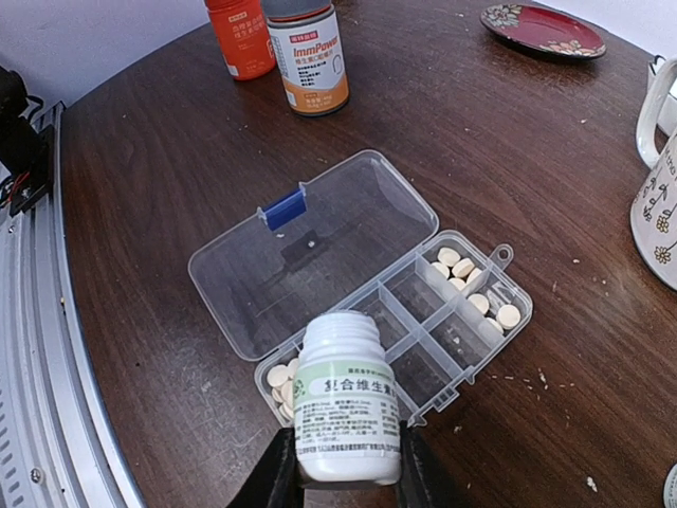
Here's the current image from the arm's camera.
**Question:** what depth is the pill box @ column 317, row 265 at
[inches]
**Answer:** 8.1 inches

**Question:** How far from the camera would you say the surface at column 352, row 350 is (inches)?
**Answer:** 3.6 inches

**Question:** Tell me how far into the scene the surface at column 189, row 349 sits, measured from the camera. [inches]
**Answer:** 7.3 inches

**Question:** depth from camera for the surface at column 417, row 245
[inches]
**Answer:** 8.0 inches

